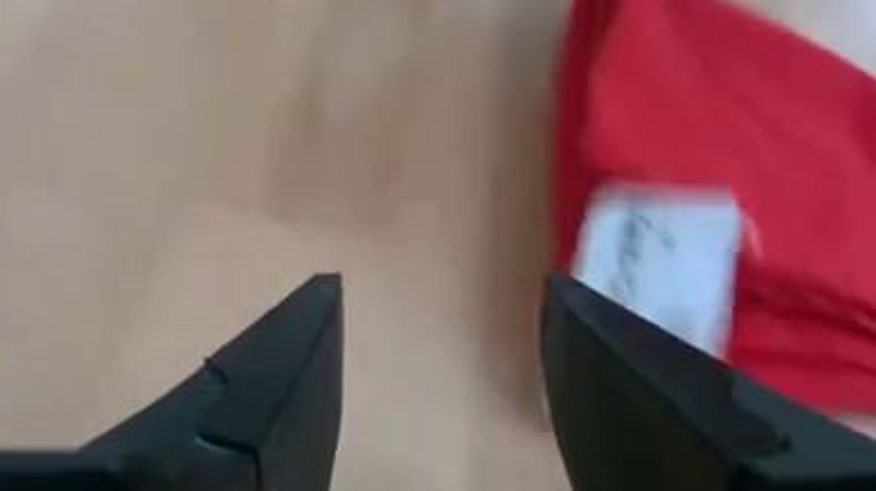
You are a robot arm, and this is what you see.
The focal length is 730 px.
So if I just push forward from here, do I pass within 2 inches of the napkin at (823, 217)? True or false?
false

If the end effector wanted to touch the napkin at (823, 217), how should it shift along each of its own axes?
4.6 inches right, then 1.1 inches down, then 3.6 inches forward

